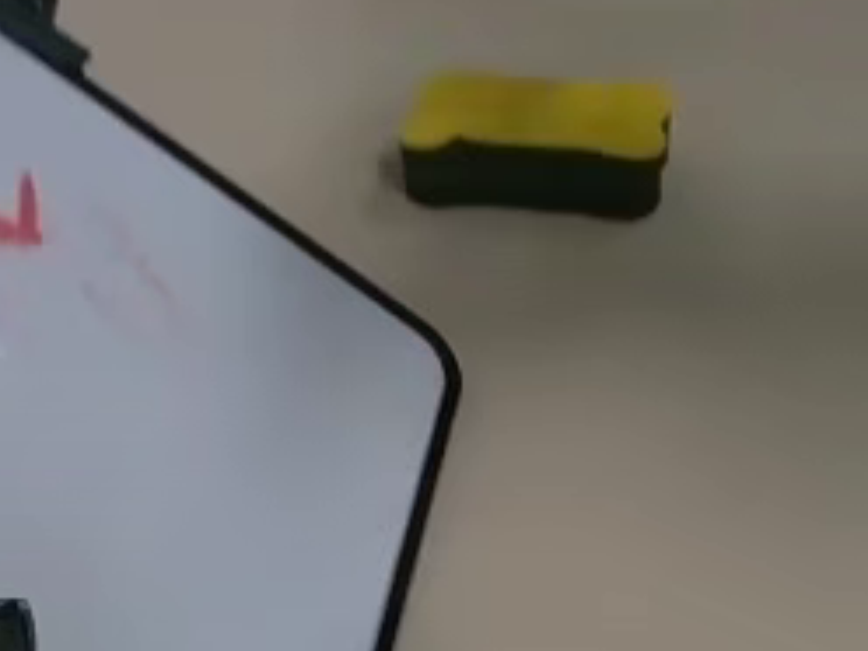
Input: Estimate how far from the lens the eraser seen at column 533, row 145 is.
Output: around 0.339 meters
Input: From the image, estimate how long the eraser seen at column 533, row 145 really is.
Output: around 0.065 meters
